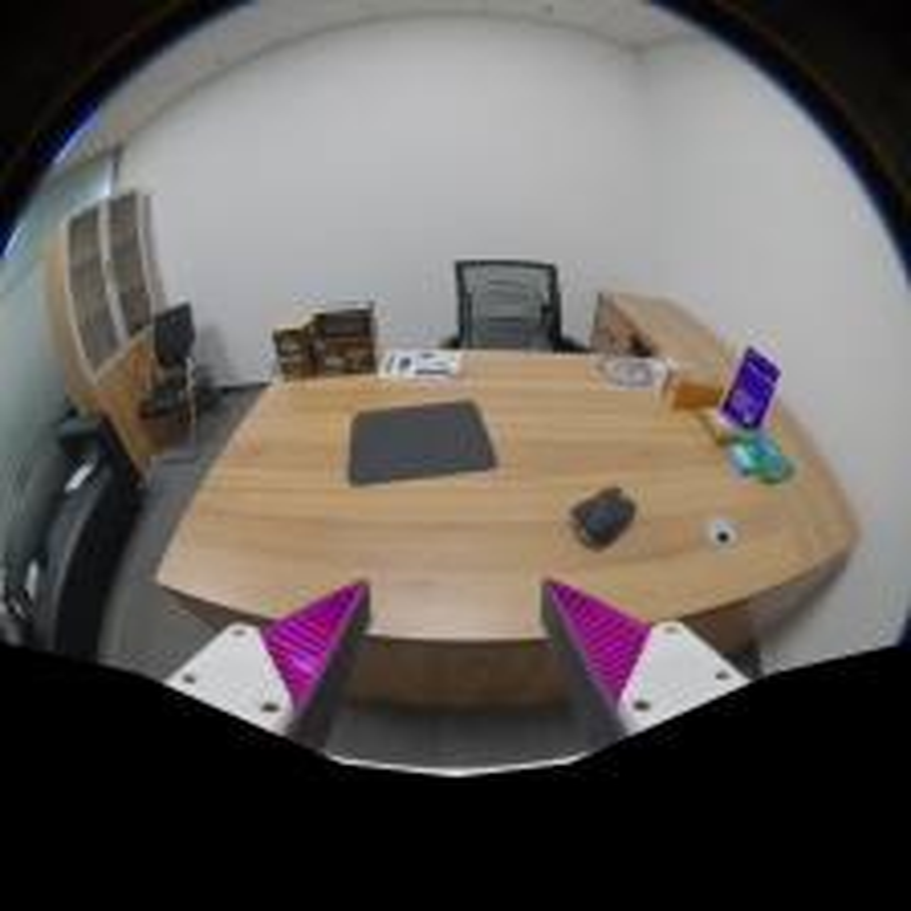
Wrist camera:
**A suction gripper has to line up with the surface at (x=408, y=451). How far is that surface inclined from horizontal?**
1 deg

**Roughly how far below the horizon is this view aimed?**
42 deg

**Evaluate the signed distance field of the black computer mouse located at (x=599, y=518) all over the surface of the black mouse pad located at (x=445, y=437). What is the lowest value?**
16.4 cm

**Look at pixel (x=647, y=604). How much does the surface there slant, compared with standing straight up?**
90 deg

